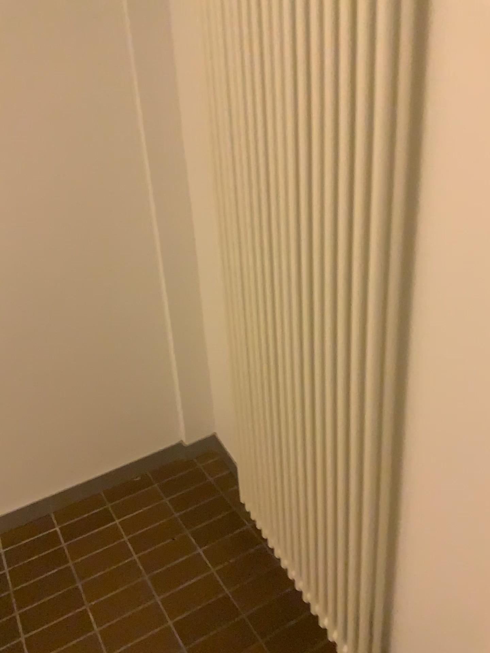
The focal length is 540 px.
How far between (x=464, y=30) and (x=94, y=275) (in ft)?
5.00

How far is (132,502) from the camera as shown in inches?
86.4

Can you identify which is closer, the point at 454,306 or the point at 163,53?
the point at 454,306

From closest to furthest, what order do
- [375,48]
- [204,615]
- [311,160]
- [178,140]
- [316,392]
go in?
1. [375,48]
2. [311,160]
3. [316,392]
4. [204,615]
5. [178,140]

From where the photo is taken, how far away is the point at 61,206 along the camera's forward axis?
1.85 m

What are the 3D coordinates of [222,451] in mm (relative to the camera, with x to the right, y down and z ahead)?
(-98, 592, 2436)

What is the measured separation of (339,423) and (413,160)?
1.82 ft

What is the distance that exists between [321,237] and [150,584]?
1392 mm

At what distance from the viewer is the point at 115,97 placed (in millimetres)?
1819

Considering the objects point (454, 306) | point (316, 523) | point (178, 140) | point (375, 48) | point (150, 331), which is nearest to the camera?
point (375, 48)

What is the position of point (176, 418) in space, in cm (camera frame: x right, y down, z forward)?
(-30, 43, 238)

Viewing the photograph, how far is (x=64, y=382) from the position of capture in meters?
2.06

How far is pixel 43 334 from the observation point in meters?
1.96

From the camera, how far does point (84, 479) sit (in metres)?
2.25

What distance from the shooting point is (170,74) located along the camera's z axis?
1832 mm

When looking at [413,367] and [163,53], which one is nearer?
[413,367]

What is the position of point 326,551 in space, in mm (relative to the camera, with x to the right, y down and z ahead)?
(206, 576, 1354)

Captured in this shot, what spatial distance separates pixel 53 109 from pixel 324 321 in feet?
3.92

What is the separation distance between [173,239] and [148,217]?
143mm

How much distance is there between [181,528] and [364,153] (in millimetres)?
1637

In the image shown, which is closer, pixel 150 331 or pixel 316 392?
pixel 316 392

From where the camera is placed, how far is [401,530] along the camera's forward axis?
1.17m

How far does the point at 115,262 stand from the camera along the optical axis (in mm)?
2021
